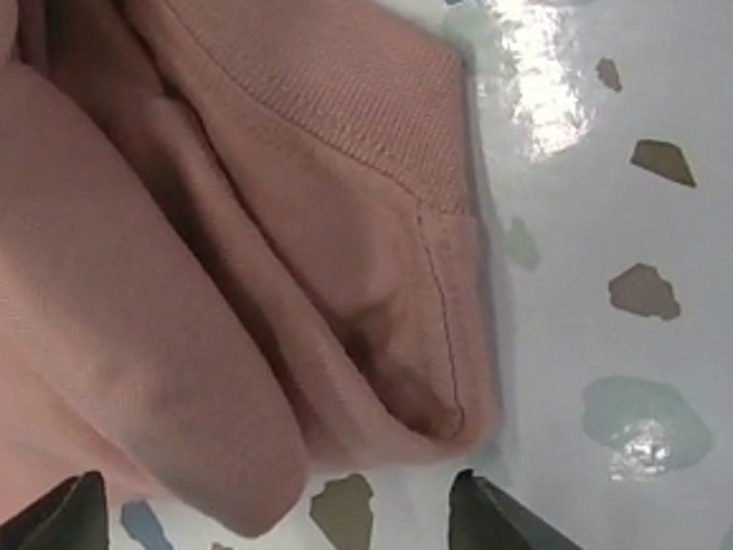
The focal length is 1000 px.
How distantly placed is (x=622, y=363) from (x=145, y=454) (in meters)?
0.08

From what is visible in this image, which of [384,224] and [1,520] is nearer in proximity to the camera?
[384,224]

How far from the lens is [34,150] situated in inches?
5.50

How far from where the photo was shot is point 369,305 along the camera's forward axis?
174 millimetres

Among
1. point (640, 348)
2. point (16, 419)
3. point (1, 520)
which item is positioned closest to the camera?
point (640, 348)

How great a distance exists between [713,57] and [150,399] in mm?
93

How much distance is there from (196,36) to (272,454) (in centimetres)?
7.0

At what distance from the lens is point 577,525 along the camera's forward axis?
17.6cm

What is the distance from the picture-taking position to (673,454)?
16.5 cm

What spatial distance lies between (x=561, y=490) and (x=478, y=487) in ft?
0.14

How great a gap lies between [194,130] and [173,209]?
0.01 m

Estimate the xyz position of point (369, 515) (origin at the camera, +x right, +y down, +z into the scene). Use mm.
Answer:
(0, 48, 197)

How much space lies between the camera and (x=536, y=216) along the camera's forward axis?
164 mm

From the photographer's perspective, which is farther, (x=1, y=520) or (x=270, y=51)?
(x=1, y=520)

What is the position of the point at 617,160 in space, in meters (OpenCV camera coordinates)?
(0.037, -0.017, 0.156)

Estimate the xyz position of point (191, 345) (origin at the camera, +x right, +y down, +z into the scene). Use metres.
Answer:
(-0.027, 0.011, 0.151)

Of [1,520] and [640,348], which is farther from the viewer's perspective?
[1,520]

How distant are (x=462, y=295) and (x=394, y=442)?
0.098 ft

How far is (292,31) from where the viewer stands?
16.8cm

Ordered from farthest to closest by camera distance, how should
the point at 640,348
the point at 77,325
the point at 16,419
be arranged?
1. the point at 16,419
2. the point at 640,348
3. the point at 77,325

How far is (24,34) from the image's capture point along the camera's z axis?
0.17 m

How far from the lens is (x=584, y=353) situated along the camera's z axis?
16.7 centimetres

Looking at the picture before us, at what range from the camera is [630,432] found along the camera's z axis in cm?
16.7
